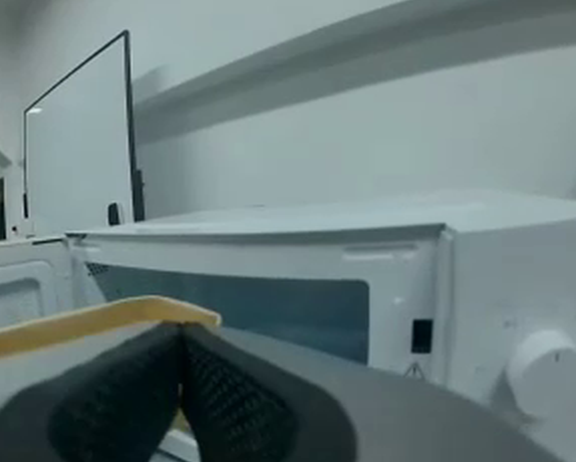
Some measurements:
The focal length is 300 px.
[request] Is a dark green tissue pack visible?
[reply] no
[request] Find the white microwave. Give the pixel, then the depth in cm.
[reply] x=422, y=274, 19.2 centimetres
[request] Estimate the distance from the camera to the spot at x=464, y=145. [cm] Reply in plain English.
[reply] 84.8 centimetres from the camera.
